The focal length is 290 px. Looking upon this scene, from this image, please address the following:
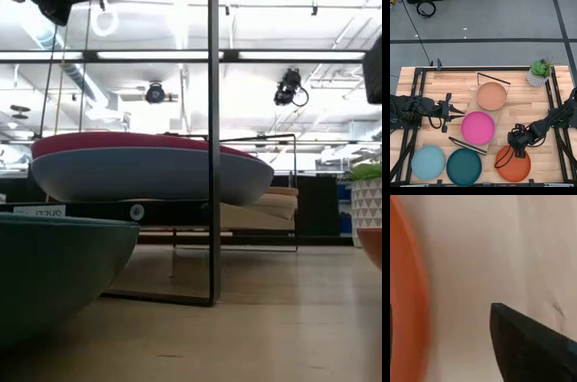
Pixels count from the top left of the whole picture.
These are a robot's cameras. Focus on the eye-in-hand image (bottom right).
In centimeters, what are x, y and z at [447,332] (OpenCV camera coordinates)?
(-1.7, 2.0, 13.4)

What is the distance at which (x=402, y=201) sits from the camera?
4.91 inches

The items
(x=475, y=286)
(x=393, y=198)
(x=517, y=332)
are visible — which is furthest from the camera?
(x=475, y=286)

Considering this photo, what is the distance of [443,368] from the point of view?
0.448 feet

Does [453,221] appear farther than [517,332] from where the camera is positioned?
Yes

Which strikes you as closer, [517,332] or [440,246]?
[517,332]

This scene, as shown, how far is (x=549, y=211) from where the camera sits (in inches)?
5.22

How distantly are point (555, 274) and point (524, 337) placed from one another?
6.0cm

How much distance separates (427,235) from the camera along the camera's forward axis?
0.128 metres

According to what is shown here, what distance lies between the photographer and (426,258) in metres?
0.129

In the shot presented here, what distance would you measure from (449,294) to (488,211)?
4.1 centimetres

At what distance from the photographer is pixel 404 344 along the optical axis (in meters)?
0.119

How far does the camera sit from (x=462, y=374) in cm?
13.8

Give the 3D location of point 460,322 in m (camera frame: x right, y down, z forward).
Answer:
(-0.011, 0.016, 0.135)

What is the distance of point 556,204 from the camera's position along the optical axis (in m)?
0.133

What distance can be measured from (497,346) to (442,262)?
47mm

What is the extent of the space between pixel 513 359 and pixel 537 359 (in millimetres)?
14

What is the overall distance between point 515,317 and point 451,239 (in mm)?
51

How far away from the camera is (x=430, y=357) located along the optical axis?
0.135 meters

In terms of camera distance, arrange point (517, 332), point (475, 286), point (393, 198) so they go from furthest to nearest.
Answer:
point (475, 286) → point (393, 198) → point (517, 332)

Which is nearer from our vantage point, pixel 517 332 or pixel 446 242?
pixel 517 332

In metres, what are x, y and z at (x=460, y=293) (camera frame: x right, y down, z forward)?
(-0.011, 0.002, 0.133)

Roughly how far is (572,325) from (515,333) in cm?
5.9
